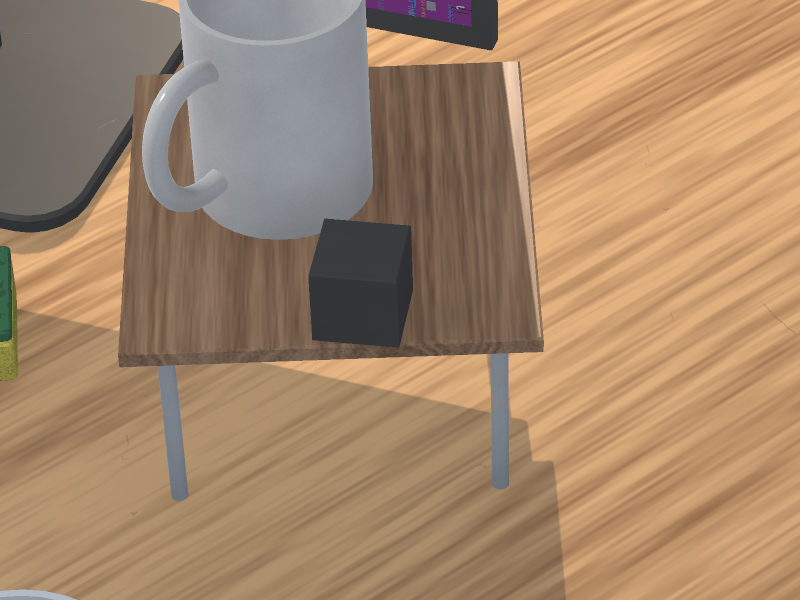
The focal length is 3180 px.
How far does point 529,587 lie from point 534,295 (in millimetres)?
116

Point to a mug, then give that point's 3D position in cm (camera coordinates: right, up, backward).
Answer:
[268,115], at (-5.1, 7.1, -122.6)

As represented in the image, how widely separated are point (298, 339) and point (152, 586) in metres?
0.120

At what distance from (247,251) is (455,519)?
0.137 m

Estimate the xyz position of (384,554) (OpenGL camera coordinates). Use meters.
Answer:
(-0.006, -0.101, -1.268)

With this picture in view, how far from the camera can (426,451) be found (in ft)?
4.301

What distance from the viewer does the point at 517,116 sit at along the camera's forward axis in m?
1.323

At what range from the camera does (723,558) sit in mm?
1261

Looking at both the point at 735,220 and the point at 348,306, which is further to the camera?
the point at 735,220

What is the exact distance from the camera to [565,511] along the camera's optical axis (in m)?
1.283

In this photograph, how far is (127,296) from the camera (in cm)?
124.5

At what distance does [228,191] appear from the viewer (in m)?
1.259

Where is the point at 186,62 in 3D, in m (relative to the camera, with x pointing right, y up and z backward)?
(-0.083, 0.093, -1.239)

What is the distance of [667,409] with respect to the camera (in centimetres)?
132.6

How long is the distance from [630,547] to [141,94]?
28.3cm

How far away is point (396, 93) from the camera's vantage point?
1.337 meters

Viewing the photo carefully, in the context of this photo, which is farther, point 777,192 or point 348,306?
point 777,192
